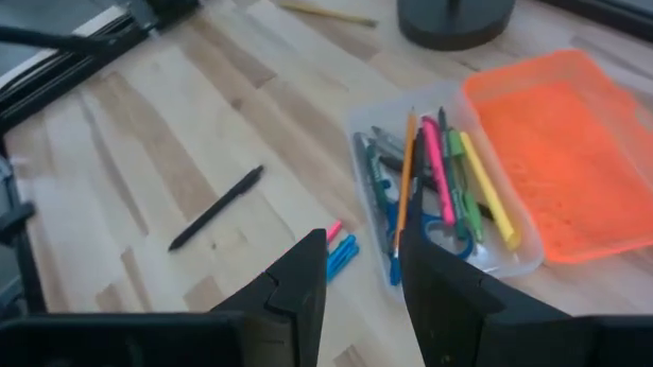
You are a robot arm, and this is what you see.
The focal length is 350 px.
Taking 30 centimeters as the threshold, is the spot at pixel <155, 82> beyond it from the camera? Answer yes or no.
yes
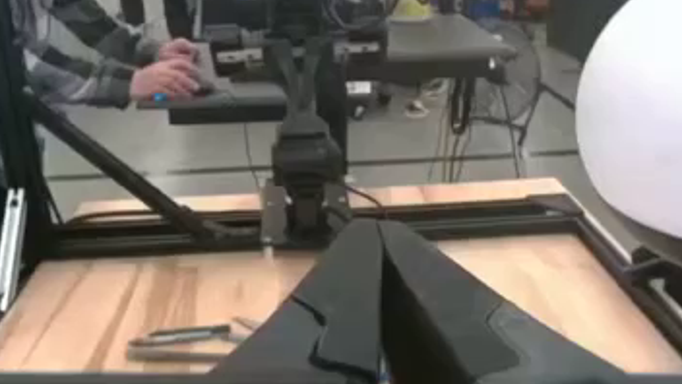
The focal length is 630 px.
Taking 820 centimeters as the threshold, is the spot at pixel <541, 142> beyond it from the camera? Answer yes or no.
no
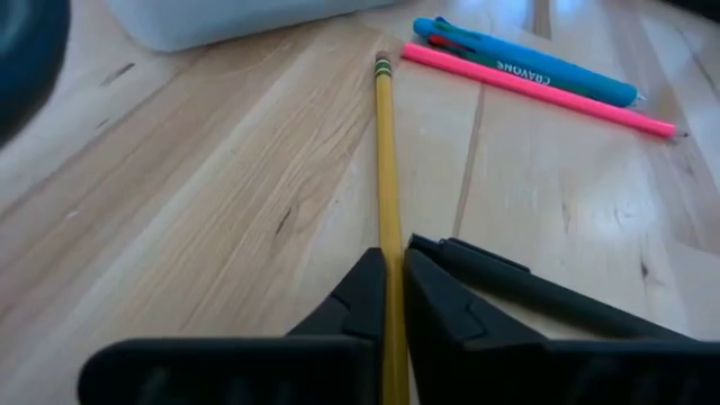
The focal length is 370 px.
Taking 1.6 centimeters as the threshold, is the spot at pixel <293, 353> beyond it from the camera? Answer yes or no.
yes
